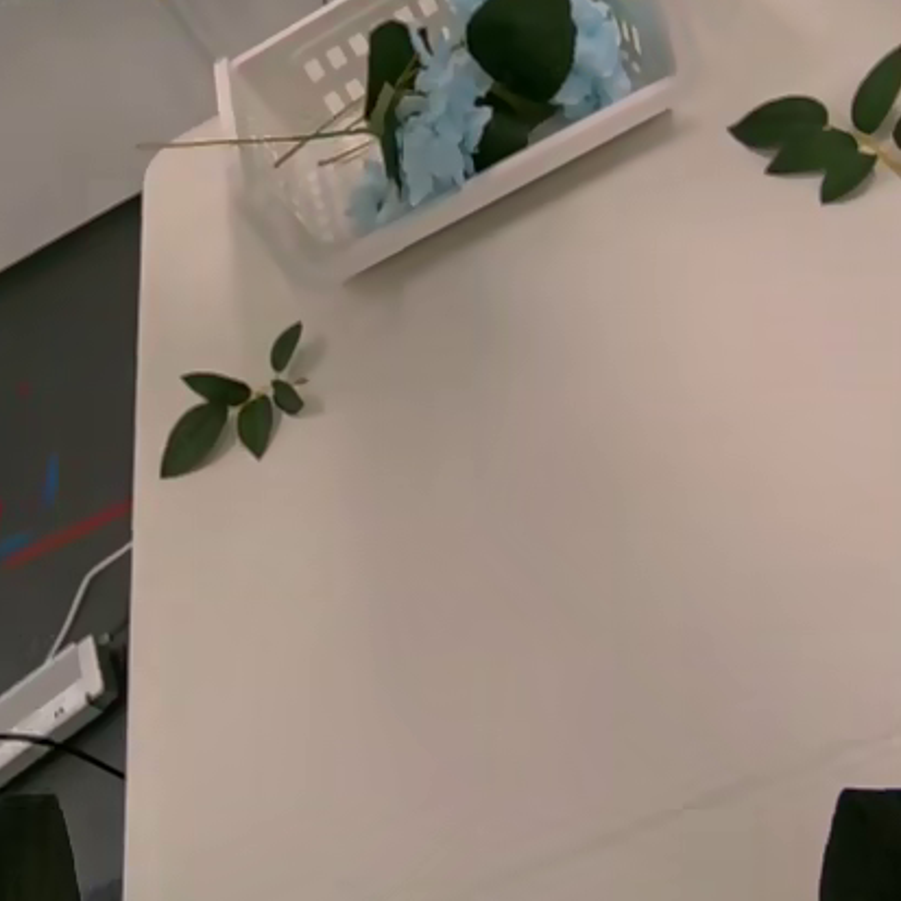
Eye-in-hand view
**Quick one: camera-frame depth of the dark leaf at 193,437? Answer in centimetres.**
68.4

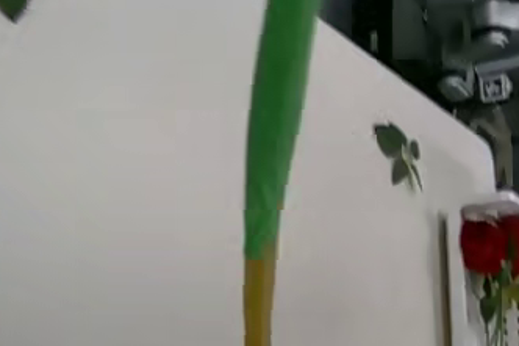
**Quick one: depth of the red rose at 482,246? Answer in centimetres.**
99.6

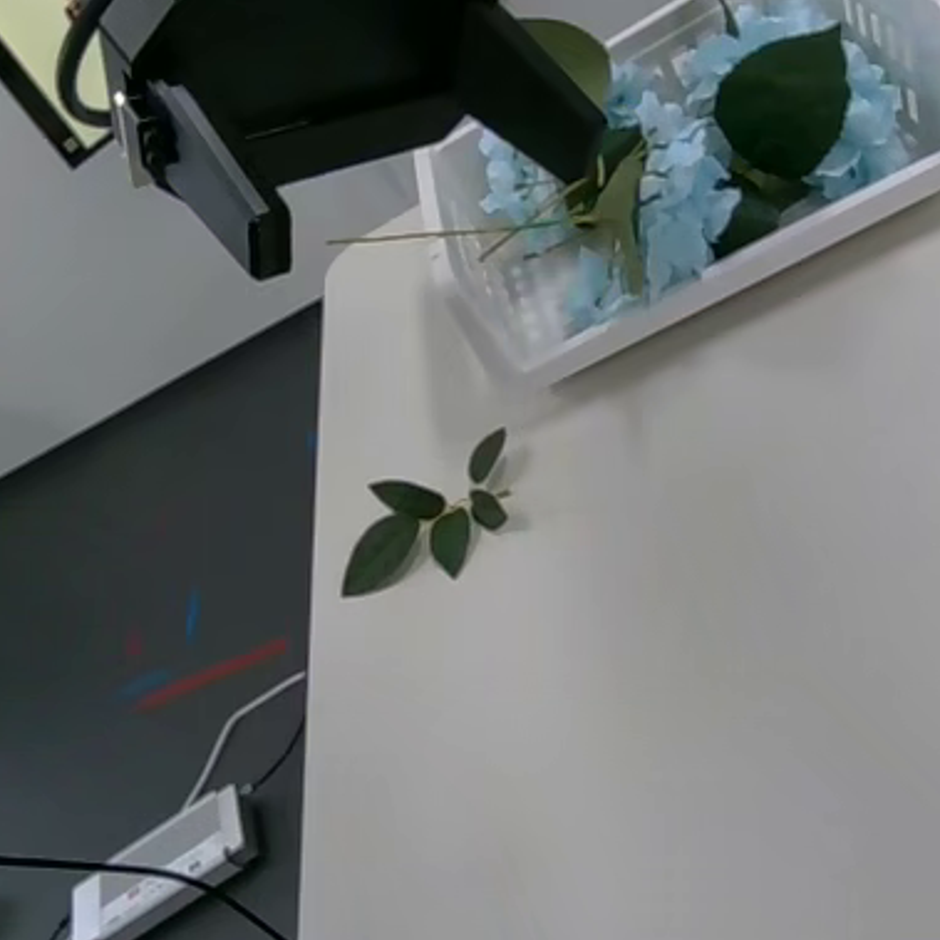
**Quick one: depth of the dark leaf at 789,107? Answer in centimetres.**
61.1

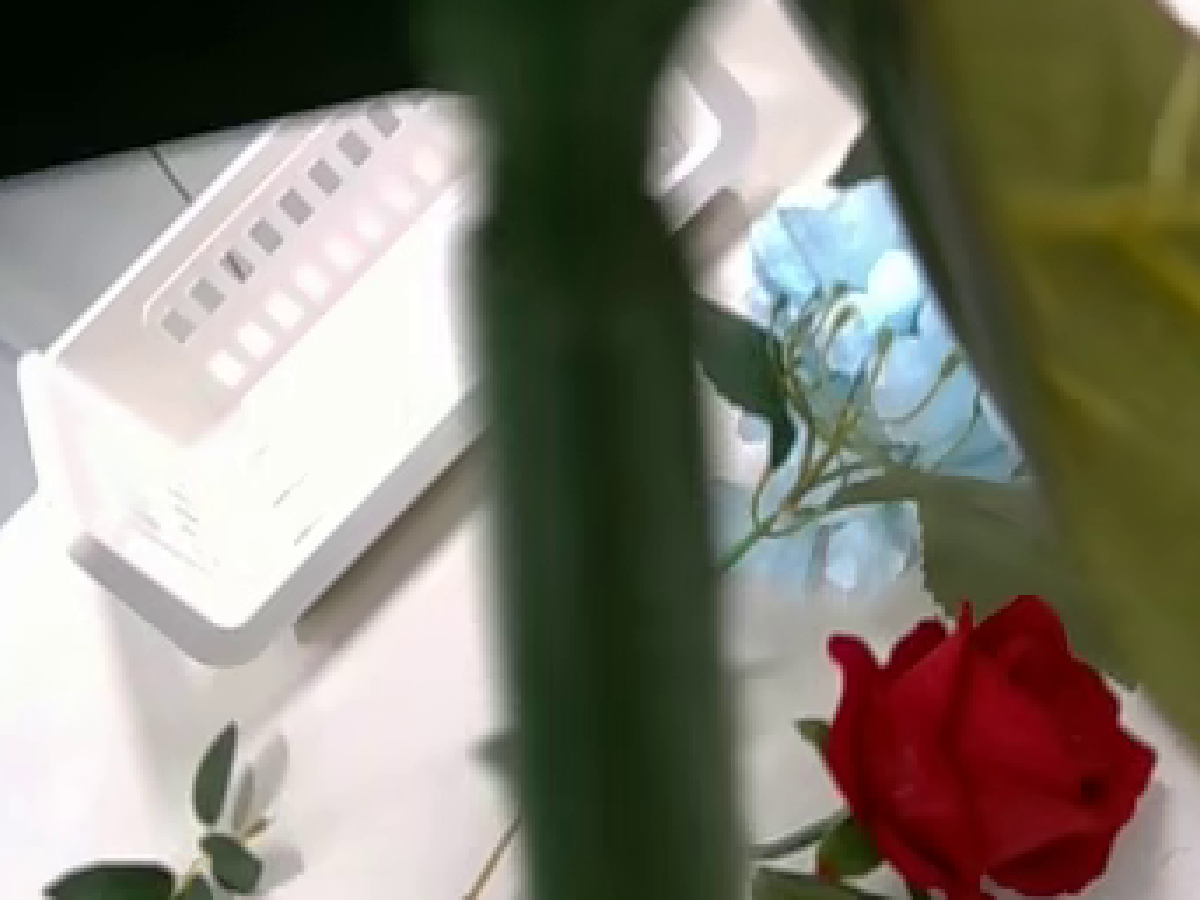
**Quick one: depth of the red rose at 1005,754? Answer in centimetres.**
33.5

